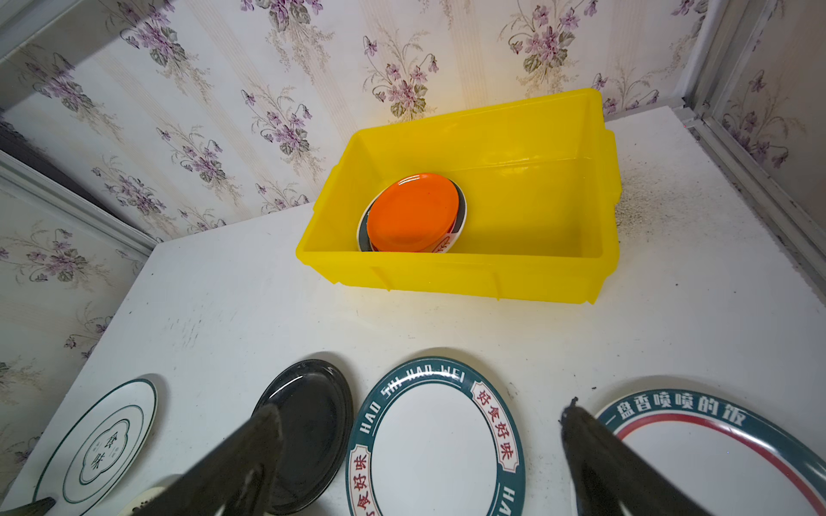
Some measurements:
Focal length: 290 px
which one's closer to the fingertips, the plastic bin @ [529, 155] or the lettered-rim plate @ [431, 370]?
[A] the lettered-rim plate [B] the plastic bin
[A]

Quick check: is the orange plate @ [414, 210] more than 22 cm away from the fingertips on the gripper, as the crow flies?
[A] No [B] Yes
[B]

